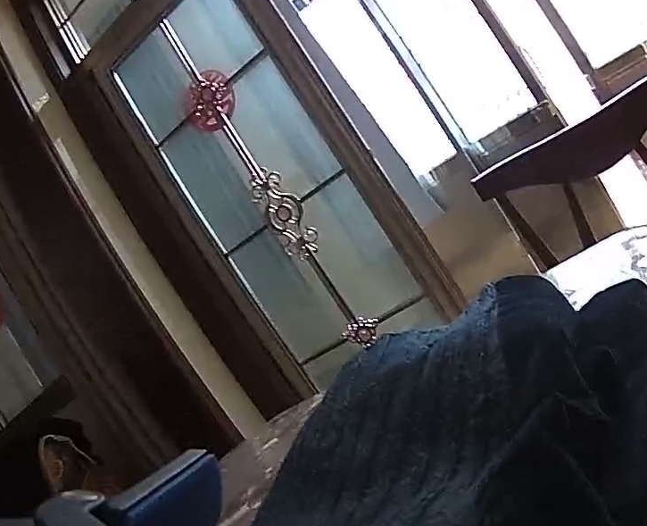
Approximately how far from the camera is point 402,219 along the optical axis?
2.550 m

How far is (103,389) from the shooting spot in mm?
3038

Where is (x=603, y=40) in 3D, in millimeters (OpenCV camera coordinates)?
(982, -827, 2162)

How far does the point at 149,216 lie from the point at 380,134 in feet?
3.695

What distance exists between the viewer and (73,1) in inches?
117.52

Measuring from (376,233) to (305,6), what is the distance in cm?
98.6

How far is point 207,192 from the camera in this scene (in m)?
2.955

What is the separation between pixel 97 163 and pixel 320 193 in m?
1.104

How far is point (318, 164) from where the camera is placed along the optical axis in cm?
269.3

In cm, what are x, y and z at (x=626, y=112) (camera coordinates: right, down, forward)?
(55.6, -29.3, 113.3)

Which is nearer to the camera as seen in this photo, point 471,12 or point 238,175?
point 471,12

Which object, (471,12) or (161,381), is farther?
(161,381)

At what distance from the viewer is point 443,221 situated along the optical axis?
2.648m

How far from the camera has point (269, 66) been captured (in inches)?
104.81

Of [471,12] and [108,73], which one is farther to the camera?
[108,73]

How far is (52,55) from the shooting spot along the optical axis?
2.963m

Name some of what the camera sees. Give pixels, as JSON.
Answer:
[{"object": "black knit garment", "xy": [480, 446]}]

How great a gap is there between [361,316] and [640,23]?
162.1 cm
